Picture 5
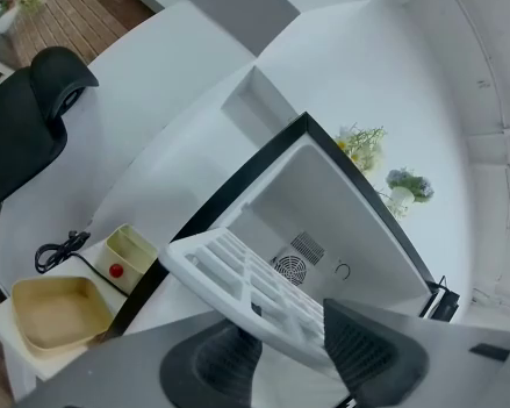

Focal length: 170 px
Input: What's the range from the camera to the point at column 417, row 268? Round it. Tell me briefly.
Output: Maybe 20 cm.
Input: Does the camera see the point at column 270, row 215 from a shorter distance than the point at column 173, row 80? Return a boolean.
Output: True
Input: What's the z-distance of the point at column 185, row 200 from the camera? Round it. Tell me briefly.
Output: Close to 64 cm.
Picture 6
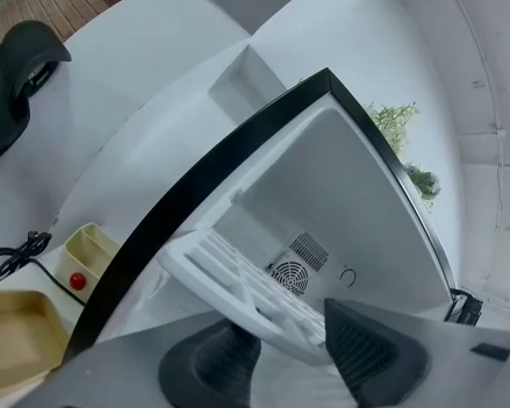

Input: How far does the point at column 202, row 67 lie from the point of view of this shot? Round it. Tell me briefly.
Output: Depth: 41 cm.
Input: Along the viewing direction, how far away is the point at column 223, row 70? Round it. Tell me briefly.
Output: Close to 50 cm.
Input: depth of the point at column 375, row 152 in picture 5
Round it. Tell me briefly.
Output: Depth: 23 cm.
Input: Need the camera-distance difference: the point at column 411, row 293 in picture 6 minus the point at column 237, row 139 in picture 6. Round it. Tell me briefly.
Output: About 10 cm further away.
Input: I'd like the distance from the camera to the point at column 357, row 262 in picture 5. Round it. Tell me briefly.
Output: Depth: 36 cm.
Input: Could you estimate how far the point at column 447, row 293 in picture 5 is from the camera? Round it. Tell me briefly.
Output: Somewhere near 17 cm.
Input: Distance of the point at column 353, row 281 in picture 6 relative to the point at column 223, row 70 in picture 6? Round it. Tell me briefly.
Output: Close to 71 cm.
